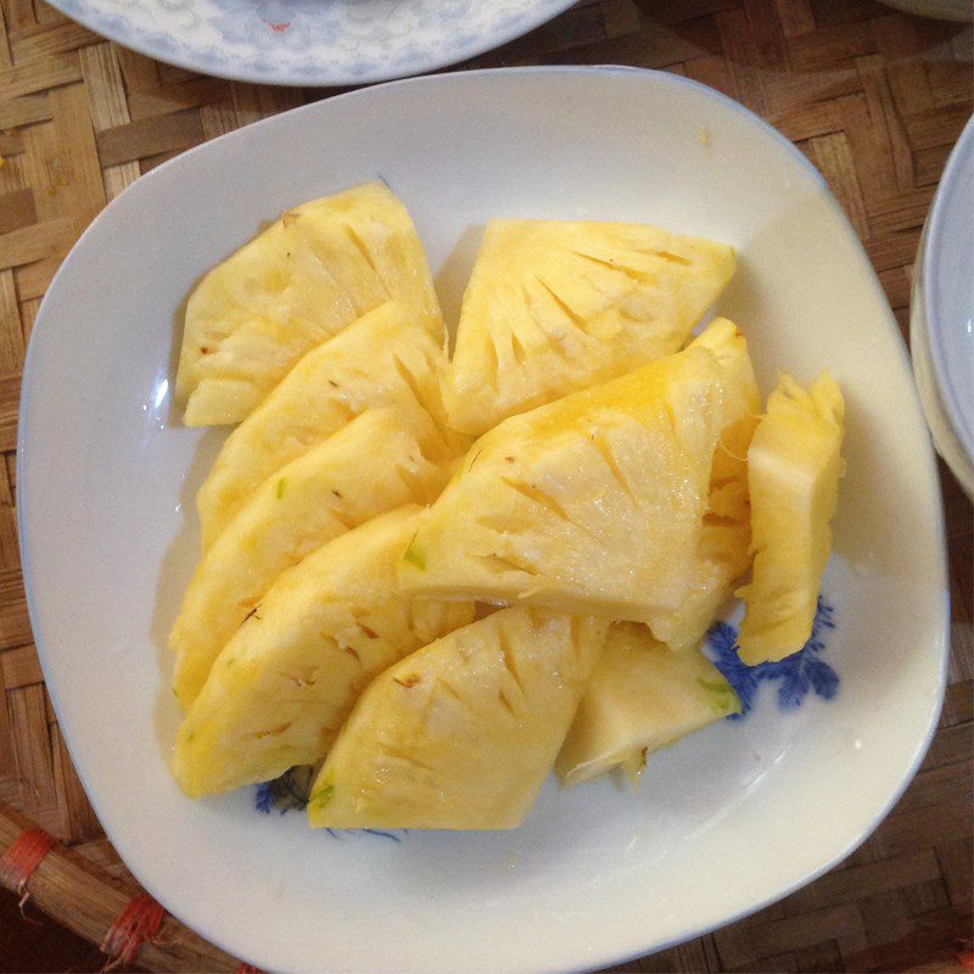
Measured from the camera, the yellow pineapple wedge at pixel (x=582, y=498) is 0.308 m away.
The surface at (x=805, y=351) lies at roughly 0.359 m from the camera.
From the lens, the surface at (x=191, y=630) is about 0.337 m away.
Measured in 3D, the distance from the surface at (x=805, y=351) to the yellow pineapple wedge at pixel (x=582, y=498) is 0.090 m.
